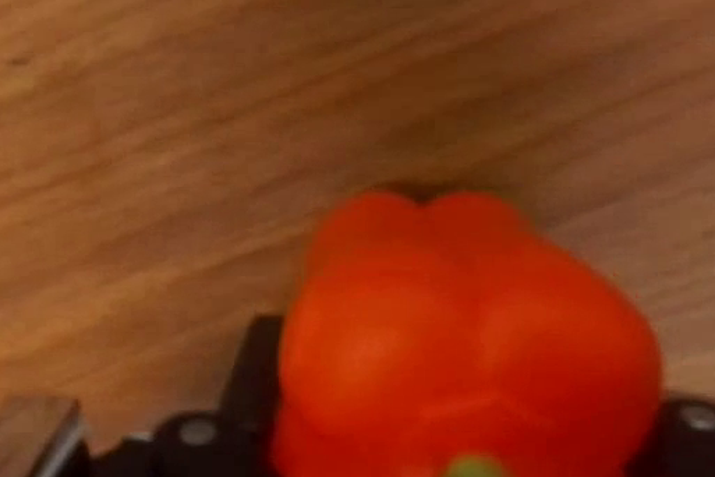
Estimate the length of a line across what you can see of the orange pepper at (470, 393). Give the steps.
True span ≈ 4.6 cm
Opposite edges: (284, 337), (638, 444)
Apparent span = √((638 - 284)² + (444 - 337)²) = 370 px
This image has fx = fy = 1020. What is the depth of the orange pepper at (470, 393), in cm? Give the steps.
Distance = focal length × true span / apparent span = 1020 × 4.6 / 370 = 12.7 cm
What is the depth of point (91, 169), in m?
0.182
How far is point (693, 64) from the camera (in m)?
0.164
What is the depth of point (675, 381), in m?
0.186
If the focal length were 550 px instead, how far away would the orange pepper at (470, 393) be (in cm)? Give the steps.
Distance = focal length × true span / apparent span = 550 × 4.6 / 370 = 6.8 cm
